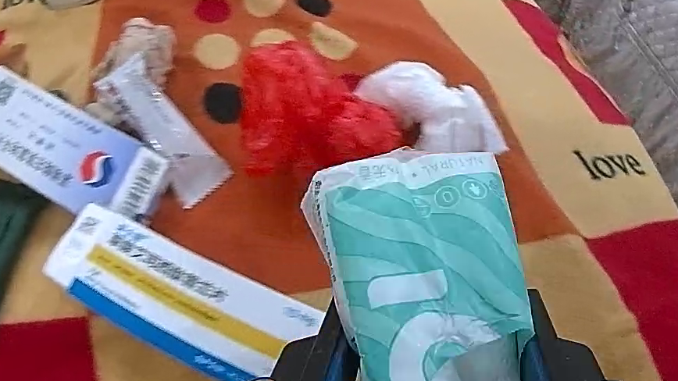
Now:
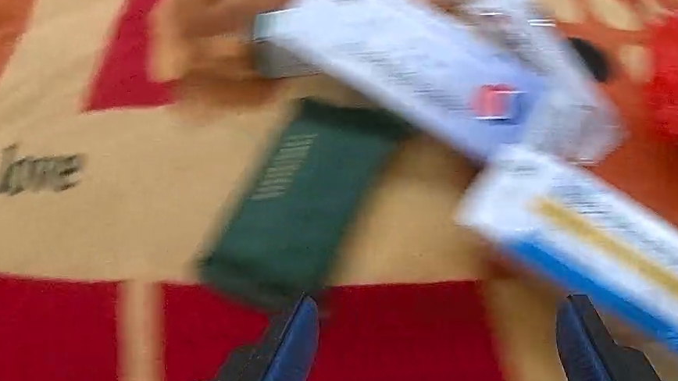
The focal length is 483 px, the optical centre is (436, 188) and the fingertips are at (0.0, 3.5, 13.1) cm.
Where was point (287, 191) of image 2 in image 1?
out of view
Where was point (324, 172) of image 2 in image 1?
out of view
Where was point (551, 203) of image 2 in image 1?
[106, 251]
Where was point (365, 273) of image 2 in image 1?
[19, 314]
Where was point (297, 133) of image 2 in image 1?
out of view
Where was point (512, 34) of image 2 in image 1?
[120, 103]
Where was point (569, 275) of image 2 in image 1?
[115, 311]
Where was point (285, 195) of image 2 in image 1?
out of view
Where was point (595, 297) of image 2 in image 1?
[134, 328]
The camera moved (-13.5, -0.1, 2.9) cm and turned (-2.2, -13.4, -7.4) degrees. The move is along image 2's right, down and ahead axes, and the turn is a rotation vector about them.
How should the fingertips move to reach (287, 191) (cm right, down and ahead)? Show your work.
Same point in image 1: out of view, so can't triangulate
Depth ≈ 17.0 cm
Right of the camera ≈ -5.4 cm
Down from the camera ≈ 0.1 cm
Offset = (right, down, depth) - fingertips = (-5.4, 0.1, 17.0) - (0.0, 3.5, 13.1) = (-5.4, -3.4, 3.9) cm
Between the fingers? no
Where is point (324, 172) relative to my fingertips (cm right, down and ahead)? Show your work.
Same point in image 1: out of view, so can't triangulate
Depth ≈ 17.6 cm
Right of the camera = (x - centre x) · depth / focal length = (324 - 436) · 17.6 / 483 = -4.1 cm
Down from the camera = (y - centre y) · depth / focal length = (172 - 188) · 17.6 / 483 = -0.6 cm
Offset = (right, down, depth) - fingertips = (-4.1, -0.6, 17.6) - (0.0, 3.5, 13.1) = (-4.1, -4.1, 4.5) cm
Between the fingers? no
